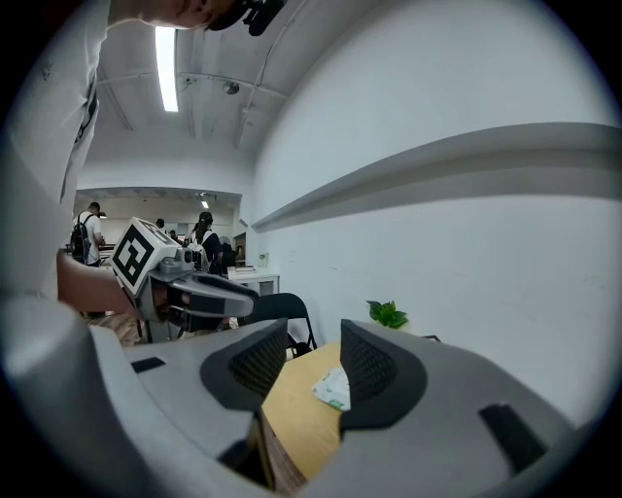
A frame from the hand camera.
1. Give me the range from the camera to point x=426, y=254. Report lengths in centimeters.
52.2 cm
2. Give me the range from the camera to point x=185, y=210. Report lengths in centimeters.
376.1 cm
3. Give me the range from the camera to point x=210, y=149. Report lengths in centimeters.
242.4 cm
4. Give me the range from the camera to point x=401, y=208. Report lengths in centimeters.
60.6 cm
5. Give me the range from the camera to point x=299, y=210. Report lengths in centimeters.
143.3 cm
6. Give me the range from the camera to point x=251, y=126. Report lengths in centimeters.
211.4 cm
